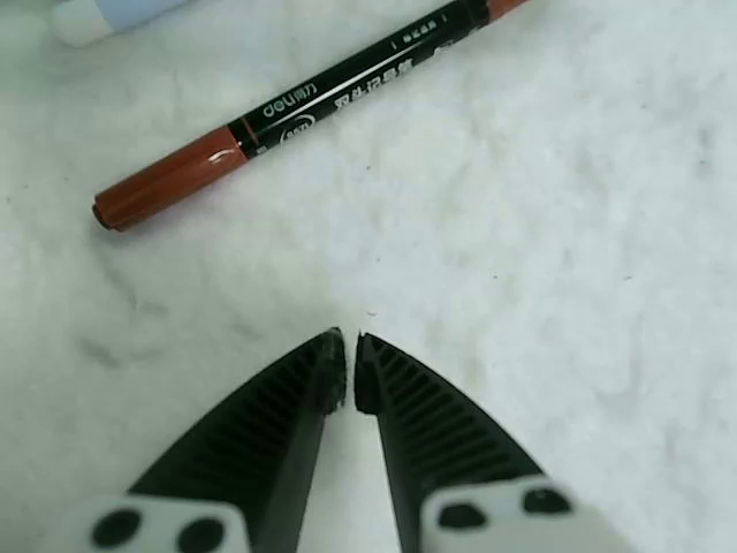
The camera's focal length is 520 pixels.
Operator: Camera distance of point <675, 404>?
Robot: Roughly 177 millimetres.
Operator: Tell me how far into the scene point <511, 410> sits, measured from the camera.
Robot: Roughly 171 millimetres.
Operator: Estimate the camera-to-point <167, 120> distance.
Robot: Roughly 161 millimetres.
